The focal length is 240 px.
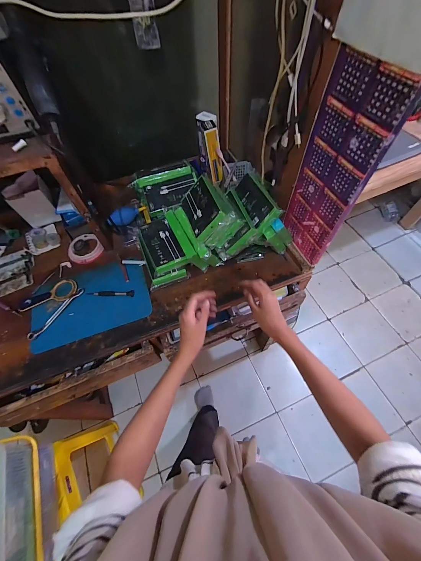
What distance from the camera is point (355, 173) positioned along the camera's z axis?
40.0cm

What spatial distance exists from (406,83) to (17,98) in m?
0.60

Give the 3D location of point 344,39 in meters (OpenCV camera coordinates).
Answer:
(0.189, -0.340, 0.338)

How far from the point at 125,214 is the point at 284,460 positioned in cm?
117.7

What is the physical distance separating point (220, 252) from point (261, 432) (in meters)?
0.93

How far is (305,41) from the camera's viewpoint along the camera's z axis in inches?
14.32

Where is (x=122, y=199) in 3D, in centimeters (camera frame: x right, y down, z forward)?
(-28.6, -26.4, 77.9)

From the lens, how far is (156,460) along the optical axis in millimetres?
1036

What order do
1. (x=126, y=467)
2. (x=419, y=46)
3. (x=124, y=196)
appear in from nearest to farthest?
(x=419, y=46), (x=126, y=467), (x=124, y=196)

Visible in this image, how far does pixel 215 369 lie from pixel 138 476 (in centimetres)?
93.0

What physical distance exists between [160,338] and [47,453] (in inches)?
19.75

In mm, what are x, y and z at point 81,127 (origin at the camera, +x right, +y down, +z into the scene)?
(-382, -453, 710)

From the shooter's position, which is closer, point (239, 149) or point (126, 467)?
point (126, 467)

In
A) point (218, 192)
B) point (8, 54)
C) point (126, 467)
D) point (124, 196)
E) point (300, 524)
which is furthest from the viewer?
point (124, 196)

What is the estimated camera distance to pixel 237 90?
711mm

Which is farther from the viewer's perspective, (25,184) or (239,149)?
(239,149)

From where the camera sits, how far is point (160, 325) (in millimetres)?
582

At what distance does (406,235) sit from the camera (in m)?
1.61

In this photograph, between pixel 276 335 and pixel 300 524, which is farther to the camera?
pixel 276 335

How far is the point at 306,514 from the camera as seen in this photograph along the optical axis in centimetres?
18.4

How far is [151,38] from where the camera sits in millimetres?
559

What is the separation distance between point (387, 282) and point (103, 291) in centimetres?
161.6

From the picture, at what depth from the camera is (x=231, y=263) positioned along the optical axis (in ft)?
2.16
